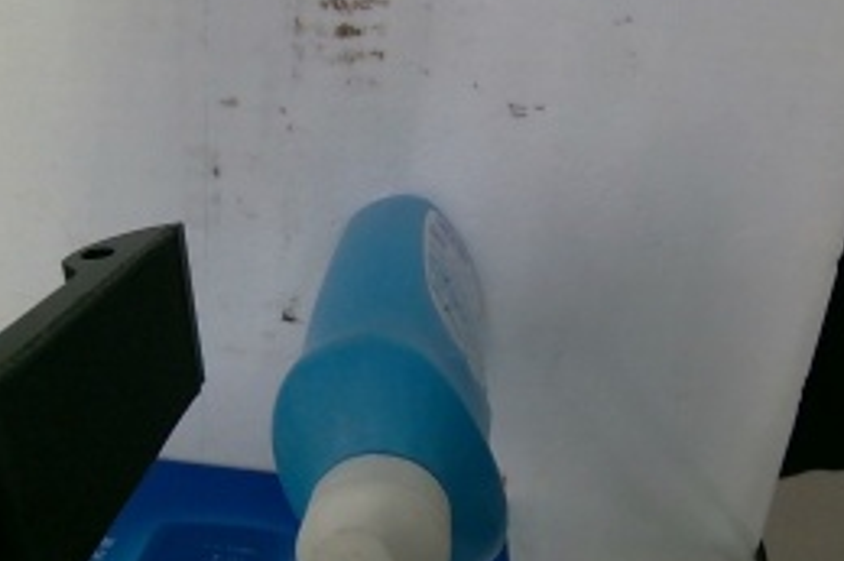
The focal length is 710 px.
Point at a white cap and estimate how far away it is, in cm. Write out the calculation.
Pixel: (374, 546)
Endpoints: (300, 536), (449, 536)
Span in pixels = 449 - 300 = 149 px
Actual span ≈ 3.1 cm
Distance from the camera = focal length × actual span / span in pixels = 710 × 3.1 / 149 = 14.8 cm
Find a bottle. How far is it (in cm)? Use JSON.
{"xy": [387, 471], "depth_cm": 15.2}
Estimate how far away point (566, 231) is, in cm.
32.5
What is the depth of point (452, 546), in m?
0.16
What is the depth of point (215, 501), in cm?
33.2
